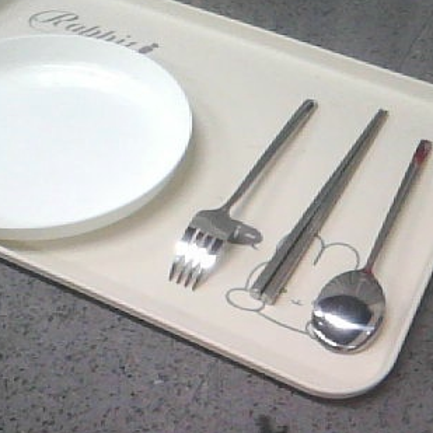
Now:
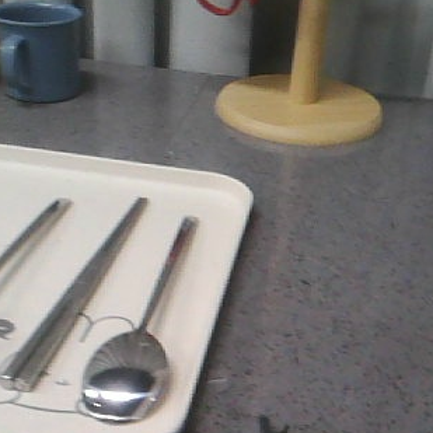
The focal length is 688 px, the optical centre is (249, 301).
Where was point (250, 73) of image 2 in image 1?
out of view
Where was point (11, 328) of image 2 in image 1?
[259, 238]
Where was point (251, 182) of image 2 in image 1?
out of view
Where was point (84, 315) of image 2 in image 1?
[319, 237]
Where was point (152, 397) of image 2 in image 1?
[367, 331]
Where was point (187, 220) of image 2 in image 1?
[422, 145]
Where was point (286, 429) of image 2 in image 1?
out of view
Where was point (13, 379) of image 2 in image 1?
[260, 292]
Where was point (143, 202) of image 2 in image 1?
[384, 115]
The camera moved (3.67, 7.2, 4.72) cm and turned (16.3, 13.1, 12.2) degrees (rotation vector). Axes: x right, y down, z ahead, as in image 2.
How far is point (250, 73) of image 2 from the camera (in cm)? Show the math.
In image 1: out of view, so can't triangulate
Estimated depth ~ 70.0 cm
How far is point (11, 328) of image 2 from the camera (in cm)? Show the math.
In image 1: (259, 238)
Lens distortion: small
Corrected for the turn = (259, 238) rotated by (-16.3, -13.1, -12.2) degrees = (106, 453)
Disparity in y = 453 - 328 = 125 px
Pixels from centre = 453 - 301 = 152 px
Depth = (focal length * move down - pixels from centre * move ahead) / disparity = (688 * 7.2 - 152 * 4.72) / 125 = (4953.6 - 717.44) / 125 = 4236.16 / 125 = 33.9 cm
